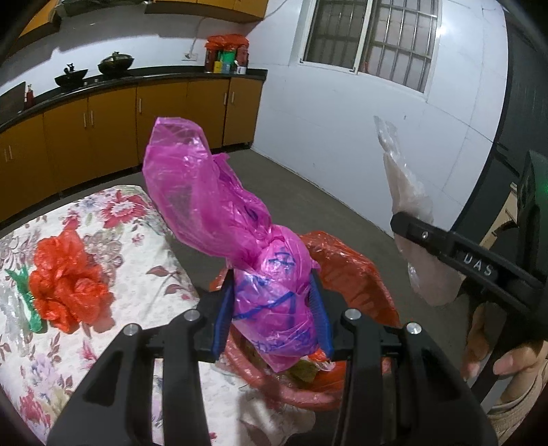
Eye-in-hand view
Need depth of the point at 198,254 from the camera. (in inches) Around 37.0 in
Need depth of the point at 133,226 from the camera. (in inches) Around 12.3 in
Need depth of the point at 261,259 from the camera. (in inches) Around 4.3 in
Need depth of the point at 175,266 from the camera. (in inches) Around 11.2 in
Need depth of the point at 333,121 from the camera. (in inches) Around 53.9 in
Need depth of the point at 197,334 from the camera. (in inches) Around 2.6 in
